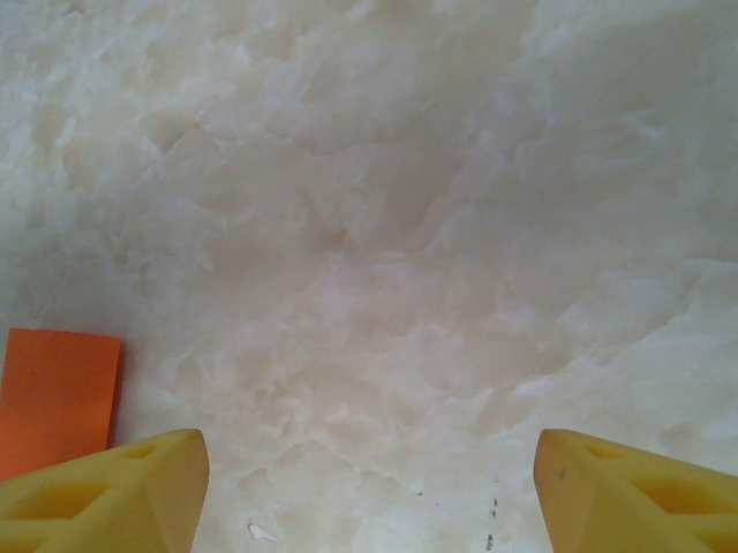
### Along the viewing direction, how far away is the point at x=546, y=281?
19.4 cm

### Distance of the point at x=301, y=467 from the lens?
22.3 cm

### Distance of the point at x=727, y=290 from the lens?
17.0 cm

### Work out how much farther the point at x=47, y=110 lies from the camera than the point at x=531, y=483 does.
16.2 cm

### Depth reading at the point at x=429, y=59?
23.1 cm

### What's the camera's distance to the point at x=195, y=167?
28.0 cm

